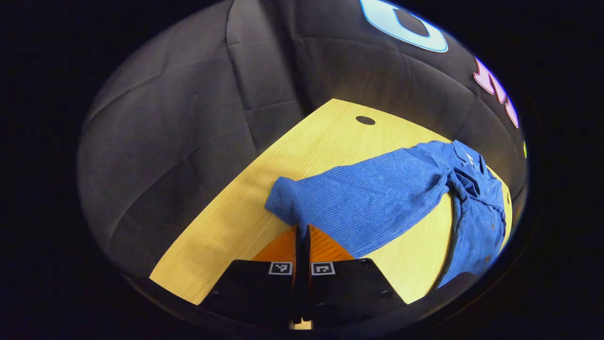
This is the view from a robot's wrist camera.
larger camera distance pixel column 225, row 77 or the table @ column 236, row 221: Pixel column 225, row 77
camera depth of pixel column 284, row 251: 96 millimetres
depth order pixel column 342, row 178 vs pixel column 385, row 90 - farther: Pixel column 385, row 90
